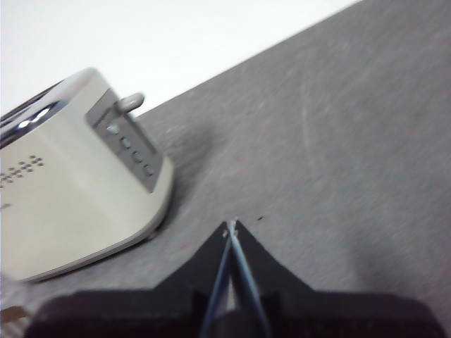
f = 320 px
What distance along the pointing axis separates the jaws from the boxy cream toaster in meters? 0.185 m
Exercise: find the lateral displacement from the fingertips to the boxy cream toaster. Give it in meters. left: 0.143 m
